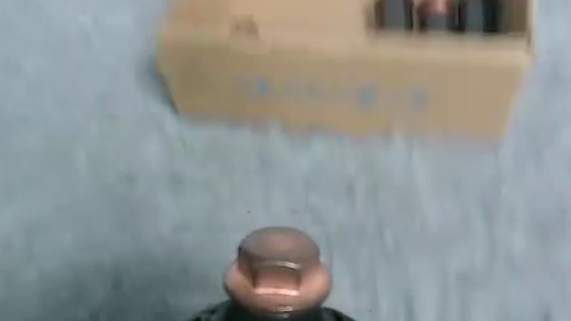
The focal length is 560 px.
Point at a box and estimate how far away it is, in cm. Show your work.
Position in the image: (266, 40)
Opposite edges: (162, 27), (531, 27)
Size in pixels = 531 - 162 = 369 px
Actual size: about 15.3 cm
Depth = focal length * actual size / size in pixels = 560 * 15.3 / 369 = 23.2 cm
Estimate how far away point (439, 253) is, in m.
0.225
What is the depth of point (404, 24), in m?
0.277
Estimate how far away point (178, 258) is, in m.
0.238
